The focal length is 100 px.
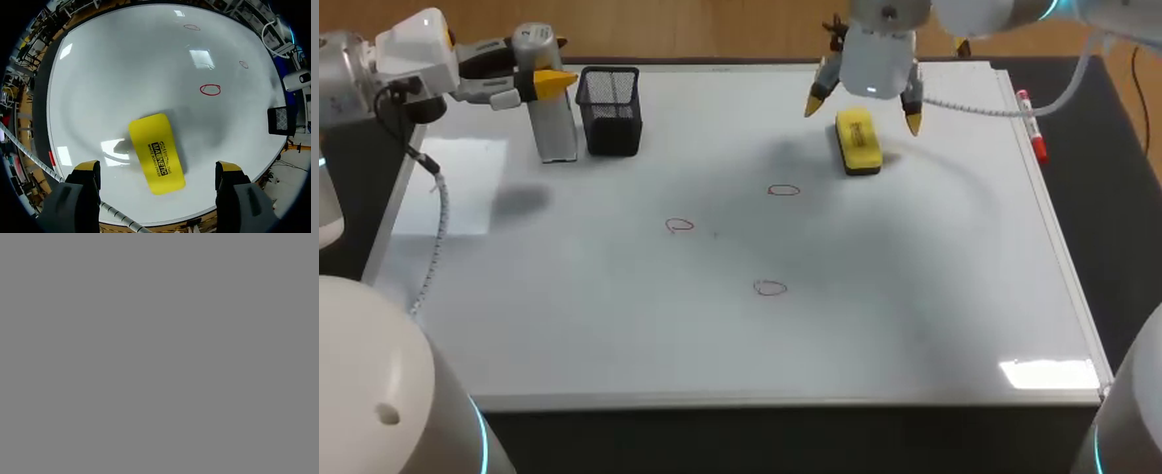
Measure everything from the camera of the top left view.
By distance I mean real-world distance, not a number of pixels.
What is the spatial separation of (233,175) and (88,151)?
0.643 ft

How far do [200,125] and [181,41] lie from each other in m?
0.164

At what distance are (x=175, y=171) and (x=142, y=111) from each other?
9.4cm

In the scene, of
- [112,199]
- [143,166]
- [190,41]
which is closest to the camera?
[143,166]

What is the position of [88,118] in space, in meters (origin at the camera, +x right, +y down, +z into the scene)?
(-0.115, 0.000, 0.140)

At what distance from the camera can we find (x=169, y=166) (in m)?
0.116

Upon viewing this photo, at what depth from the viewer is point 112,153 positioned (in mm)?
140

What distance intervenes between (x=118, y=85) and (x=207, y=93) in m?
0.142

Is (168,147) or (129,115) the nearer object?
(168,147)

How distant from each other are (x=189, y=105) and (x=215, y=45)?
16.4 cm

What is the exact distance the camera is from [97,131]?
0.140 metres

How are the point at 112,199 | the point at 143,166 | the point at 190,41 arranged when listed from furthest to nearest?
the point at 190,41
the point at 112,199
the point at 143,166

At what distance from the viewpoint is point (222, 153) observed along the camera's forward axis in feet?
0.486

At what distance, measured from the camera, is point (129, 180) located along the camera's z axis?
5.49 inches

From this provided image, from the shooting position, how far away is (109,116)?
14.2cm

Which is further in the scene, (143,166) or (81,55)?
(81,55)

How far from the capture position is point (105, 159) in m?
0.139

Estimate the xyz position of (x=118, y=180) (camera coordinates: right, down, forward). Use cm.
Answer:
(-6.5, 10.3, 13.8)

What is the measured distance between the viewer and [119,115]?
0.143 meters

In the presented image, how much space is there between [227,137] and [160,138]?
0.412ft

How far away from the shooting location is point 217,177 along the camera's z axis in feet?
0.235

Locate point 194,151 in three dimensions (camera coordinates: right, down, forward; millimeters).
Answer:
(57, 51, 146)
